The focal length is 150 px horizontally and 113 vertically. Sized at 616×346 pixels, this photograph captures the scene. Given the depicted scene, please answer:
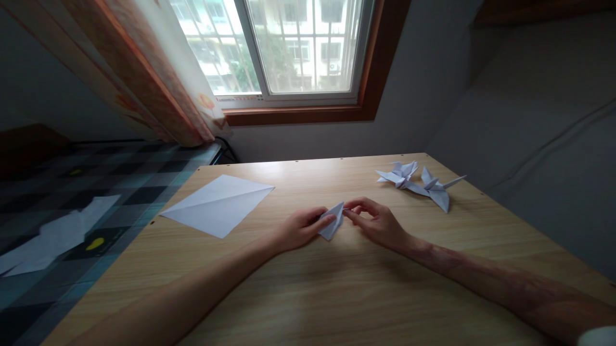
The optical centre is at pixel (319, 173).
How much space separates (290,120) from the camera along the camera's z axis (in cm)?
101.8

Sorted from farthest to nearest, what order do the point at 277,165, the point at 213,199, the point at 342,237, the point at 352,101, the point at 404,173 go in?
1. the point at 352,101
2. the point at 277,165
3. the point at 404,173
4. the point at 213,199
5. the point at 342,237

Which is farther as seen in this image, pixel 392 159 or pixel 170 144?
pixel 170 144

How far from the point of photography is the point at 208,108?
2.706ft

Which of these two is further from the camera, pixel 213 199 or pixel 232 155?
pixel 232 155

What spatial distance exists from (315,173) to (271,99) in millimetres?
750

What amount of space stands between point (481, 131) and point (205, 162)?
1.89m

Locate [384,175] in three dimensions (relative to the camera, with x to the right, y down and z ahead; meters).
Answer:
(0.207, 0.007, 0.488)

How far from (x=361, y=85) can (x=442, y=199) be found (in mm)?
929

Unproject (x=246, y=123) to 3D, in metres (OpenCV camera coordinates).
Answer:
(-0.461, -0.420, 0.974)

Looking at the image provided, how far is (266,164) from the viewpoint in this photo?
1.893ft

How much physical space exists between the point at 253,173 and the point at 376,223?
16.94 inches

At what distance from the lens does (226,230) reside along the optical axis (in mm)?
360

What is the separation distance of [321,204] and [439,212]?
299mm

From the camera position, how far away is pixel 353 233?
348mm

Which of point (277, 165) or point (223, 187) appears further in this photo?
point (277, 165)

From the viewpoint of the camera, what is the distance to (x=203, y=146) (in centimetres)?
87.2

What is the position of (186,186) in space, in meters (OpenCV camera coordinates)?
(-0.408, 0.054, 0.472)

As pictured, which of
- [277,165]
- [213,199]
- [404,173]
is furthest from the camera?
[277,165]

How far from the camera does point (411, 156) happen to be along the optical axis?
0.62m

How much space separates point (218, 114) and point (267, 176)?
2.229 ft

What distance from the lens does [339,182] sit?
0.48m

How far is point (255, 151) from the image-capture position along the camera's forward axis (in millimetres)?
1151
